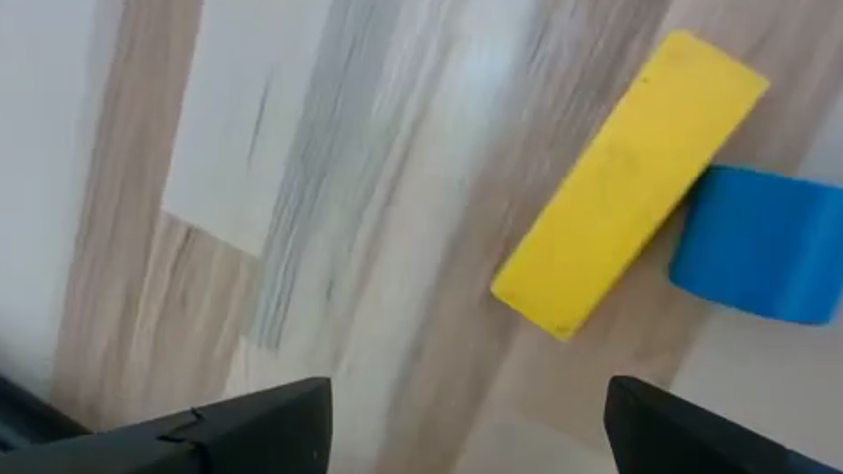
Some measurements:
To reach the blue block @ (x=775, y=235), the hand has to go right.
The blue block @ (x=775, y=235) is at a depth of 13.1cm.
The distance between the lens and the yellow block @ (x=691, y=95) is 13.3cm.
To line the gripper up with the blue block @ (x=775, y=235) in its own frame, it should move 7.2cm to the right and 2.5cm up.
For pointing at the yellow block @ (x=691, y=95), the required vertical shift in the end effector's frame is up.
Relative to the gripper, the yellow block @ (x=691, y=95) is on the right.
